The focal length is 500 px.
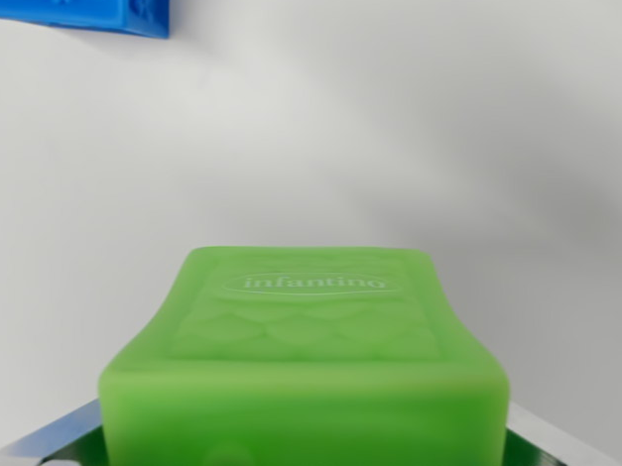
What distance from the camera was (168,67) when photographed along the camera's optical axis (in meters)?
0.219

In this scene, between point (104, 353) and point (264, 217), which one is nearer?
point (264, 217)

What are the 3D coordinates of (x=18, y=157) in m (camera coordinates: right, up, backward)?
(-0.132, 0.034, -0.230)

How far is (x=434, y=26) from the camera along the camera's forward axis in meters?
0.212

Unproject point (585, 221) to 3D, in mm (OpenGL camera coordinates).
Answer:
(127, 5, -233)

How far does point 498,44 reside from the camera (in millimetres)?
214

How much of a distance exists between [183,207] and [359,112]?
9.2 centimetres

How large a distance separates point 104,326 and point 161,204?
7.0 cm

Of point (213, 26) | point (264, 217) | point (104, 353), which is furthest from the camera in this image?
point (104, 353)

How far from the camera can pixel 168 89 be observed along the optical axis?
0.726 ft

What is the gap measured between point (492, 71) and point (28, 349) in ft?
0.846

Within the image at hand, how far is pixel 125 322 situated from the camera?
25.1 centimetres

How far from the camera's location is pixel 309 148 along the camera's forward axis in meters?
0.227

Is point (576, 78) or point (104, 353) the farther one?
point (104, 353)

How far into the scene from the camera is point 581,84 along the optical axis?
0.217 m

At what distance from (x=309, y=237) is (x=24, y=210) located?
0.133 meters

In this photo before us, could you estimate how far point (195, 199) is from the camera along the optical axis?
0.767 ft

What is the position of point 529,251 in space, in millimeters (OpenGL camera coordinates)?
(103, -9, -238)

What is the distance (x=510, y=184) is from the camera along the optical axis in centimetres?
23.0

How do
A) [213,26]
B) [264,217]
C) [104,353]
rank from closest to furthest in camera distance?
[213,26] < [264,217] < [104,353]

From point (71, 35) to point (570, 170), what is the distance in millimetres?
226

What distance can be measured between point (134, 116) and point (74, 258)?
75mm
